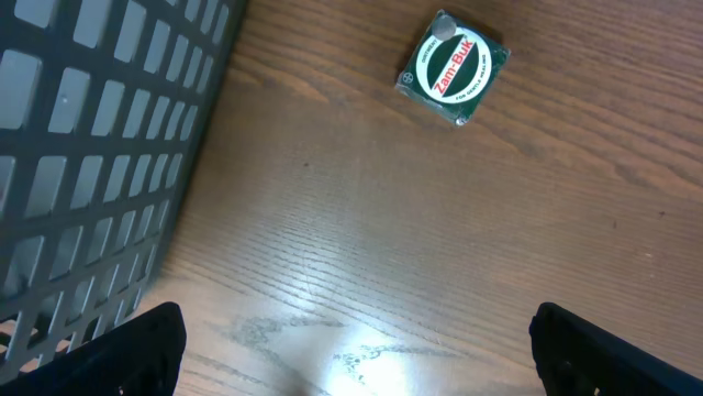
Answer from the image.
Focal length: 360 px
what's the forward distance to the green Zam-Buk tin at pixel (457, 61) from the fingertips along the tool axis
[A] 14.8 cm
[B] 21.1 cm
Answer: B
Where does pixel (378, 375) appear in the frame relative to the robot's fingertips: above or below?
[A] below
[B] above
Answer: A
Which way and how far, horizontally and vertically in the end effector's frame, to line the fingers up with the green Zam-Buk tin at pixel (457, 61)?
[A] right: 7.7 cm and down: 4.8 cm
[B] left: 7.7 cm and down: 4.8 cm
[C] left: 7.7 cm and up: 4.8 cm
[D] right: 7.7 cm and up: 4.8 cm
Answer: D
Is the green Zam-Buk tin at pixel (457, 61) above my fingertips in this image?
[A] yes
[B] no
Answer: A
